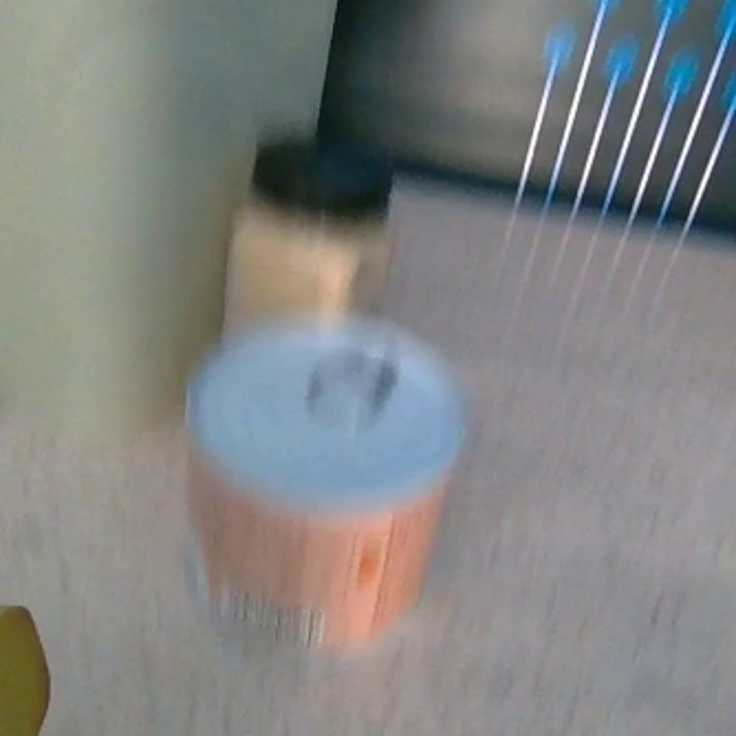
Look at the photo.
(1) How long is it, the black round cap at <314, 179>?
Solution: 1.5 in.
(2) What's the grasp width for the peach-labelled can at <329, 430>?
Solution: 2.6 in.
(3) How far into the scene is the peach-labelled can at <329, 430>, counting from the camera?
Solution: 9.0 in.
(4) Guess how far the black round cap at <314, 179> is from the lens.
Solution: 9.8 in.
